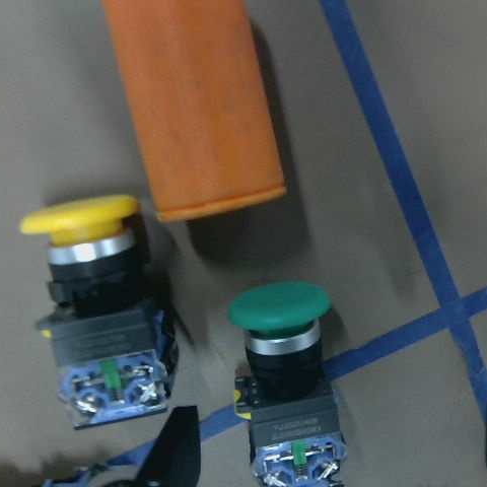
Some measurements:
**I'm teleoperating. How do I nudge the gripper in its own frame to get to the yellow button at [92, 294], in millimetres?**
Left 84mm, up 40mm and forward 4mm.

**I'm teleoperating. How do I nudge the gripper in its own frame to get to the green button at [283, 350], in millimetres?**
Left 19mm, up 18mm and forward 13mm.

